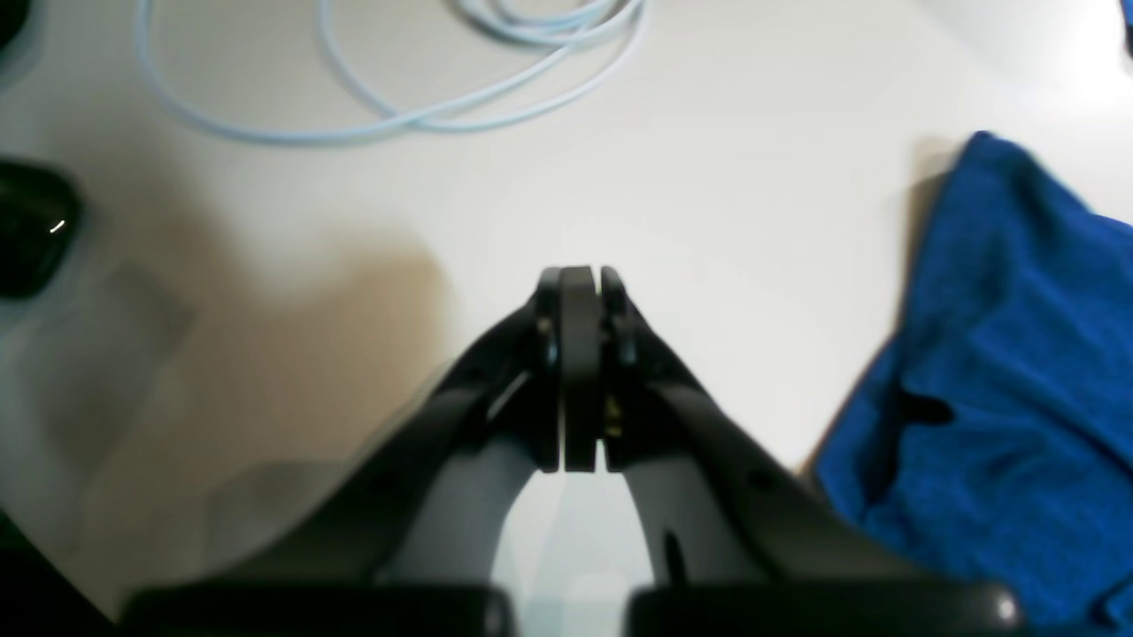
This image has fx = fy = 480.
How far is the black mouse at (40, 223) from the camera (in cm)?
20.5
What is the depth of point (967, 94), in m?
0.216
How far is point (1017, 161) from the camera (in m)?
0.202
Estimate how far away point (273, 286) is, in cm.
20.7
